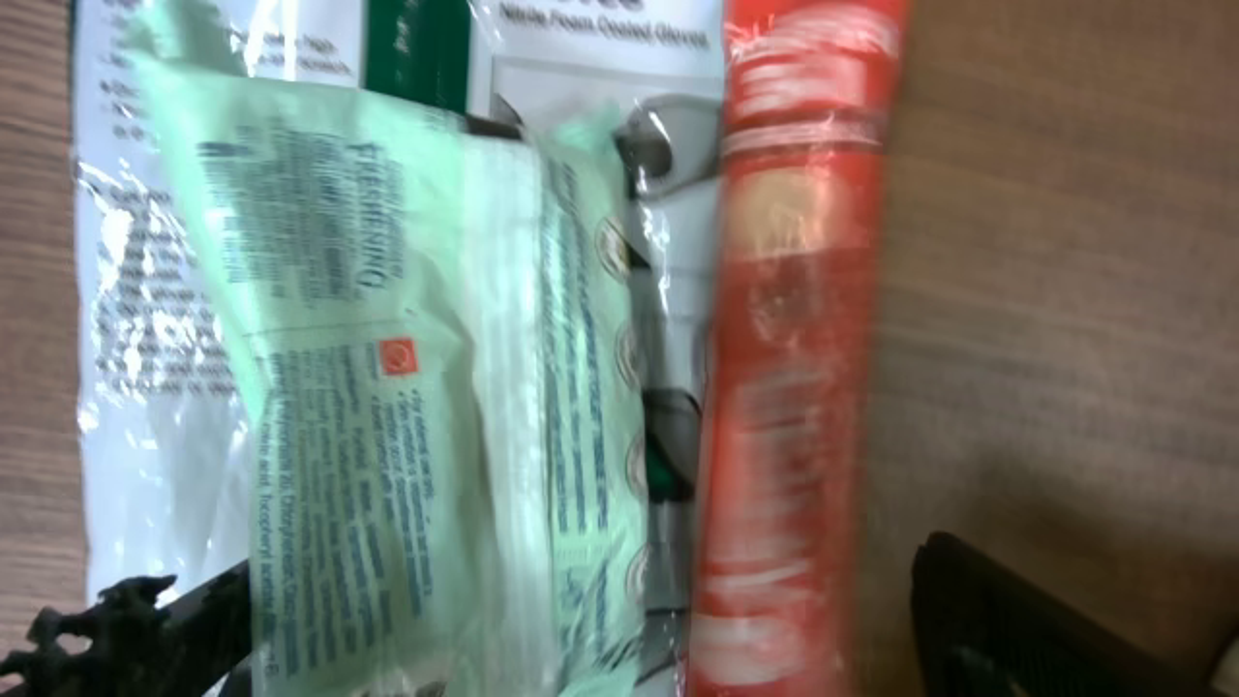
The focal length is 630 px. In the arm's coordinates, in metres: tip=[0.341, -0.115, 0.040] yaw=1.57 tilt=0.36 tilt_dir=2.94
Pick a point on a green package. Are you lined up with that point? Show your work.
Green package: pixel (407, 244)
Going straight down, the gripper lands at: (611, 543)
Error right in the image ≈ -0.033 m
Error up in the image ≈ 0.049 m
Image right, in the arm's axes = (cos(yaw), sin(yaw)) = (cos(1.57), sin(1.57)) = (0.001, 1.000)
Image up, in the arm's axes = (-sin(yaw), cos(yaw)) = (-1.000, 0.001)
Move = error right × image right + error up × image up = -0.033 × (0.001, 1.000) + 0.049 × (-1.000, 0.001) = (-0.049, -0.033) m
Goal = tip + move = (0.341, -0.115) + (-0.049, -0.033) = (0.292, -0.148) m
Length of the move = √((-0.049)² + (-0.033)²) = 0.059 m
Lined up (within 0.02 m)? 0.059 ≥ 0.02, so no
